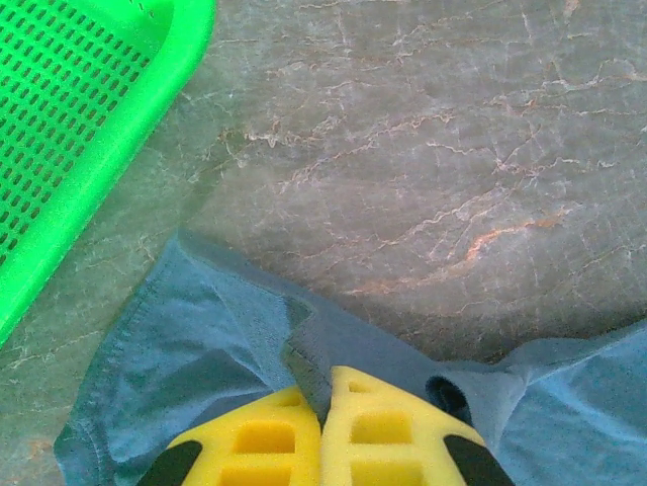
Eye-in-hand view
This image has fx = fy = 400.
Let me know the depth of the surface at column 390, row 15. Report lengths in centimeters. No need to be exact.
Roughly 28 cm.
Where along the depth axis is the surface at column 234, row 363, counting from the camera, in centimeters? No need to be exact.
26 cm or so.
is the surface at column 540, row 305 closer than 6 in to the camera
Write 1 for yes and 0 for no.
0
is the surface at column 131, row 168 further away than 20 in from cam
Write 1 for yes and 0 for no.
0
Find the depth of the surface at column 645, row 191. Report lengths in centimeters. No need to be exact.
Somewhere near 30 cm.
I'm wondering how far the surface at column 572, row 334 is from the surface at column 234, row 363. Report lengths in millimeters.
Close to 249 mm.
